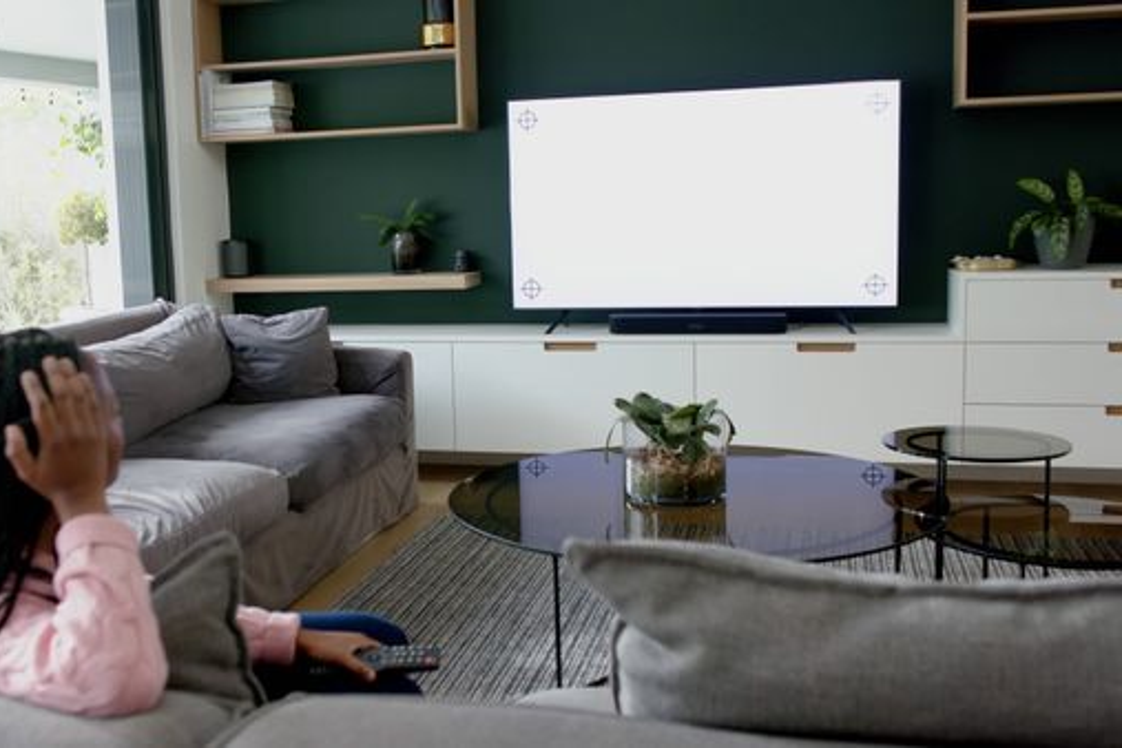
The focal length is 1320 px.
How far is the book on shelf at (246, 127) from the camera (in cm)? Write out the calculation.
Endpoints: (212, 129), (292, 128)
Real size ≈ 33.1 cm
Size in pixels = √((292 − 212)² + (129 − 128)²) = 80 px
Depth = focal length × real size / size in pixels = 1320 × 33.1 / 80 = 546.1 cm
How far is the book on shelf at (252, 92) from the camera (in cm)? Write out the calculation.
Endpoints: (211, 94), (293, 94)
Real size ≈ 33.8 cm
Size in pixels = 293 − 211 = 82 px
Depth = focal length × real size / size in pixels = 1320 × 33.8 / 82 = 544.1 cm
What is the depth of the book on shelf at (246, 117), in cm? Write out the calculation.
Endpoints: (211, 119), (291, 119)
Real size ≈ 33.2 cm
Size in pixels = 291 − 211 = 80 px
Depth = focal length × real size / size in pixels = 1320 × 33.2 / 80 = 547.8 cm
